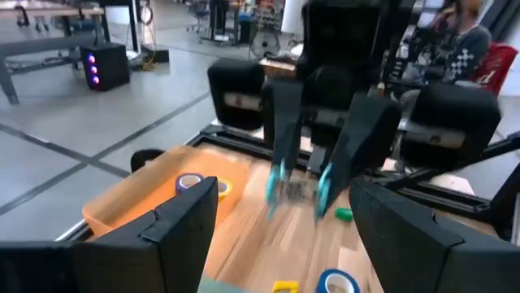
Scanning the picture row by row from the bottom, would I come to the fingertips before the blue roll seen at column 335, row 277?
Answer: no
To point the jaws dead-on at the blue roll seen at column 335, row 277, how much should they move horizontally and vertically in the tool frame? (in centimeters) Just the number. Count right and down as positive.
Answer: (10.4, 27.3)
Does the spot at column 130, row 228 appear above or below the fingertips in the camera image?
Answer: below
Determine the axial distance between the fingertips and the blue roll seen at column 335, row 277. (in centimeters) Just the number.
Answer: 22.1
